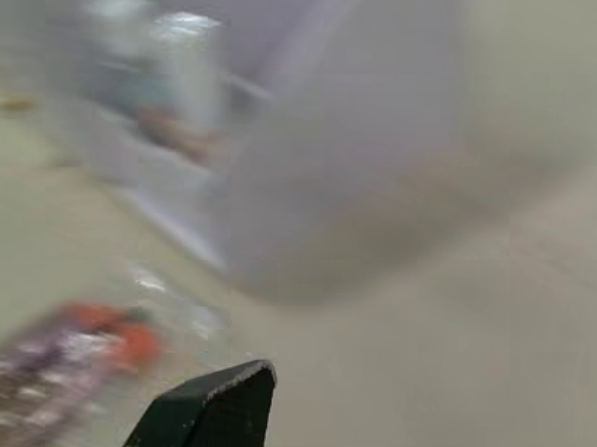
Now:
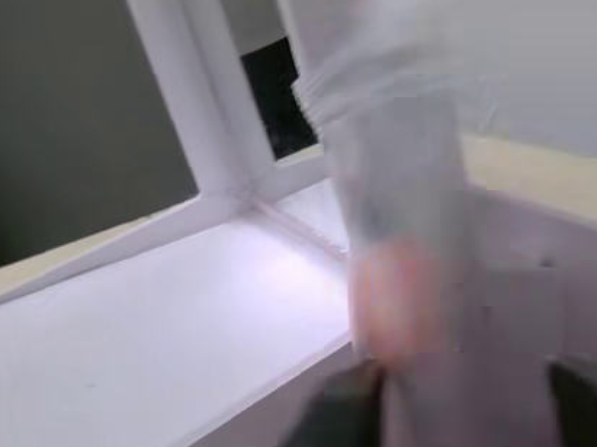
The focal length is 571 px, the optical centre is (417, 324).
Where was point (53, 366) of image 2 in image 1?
out of view
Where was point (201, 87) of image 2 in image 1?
out of view
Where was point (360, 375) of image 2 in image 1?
on the gripper
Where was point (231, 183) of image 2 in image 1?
out of view
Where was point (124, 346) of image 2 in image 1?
out of view
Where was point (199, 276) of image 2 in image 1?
out of view
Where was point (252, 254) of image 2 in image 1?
out of view
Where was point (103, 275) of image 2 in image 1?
out of view
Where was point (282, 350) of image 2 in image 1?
out of view
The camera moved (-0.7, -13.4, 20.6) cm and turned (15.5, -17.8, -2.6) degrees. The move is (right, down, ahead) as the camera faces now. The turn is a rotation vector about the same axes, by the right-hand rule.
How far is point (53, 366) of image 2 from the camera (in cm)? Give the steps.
Match in image 1: out of view, so can't triangulate
Estimated depth: about 18.8 cm
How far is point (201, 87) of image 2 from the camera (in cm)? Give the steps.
Match in image 1: out of view, so can't triangulate
Estimated depth: about 24.8 cm
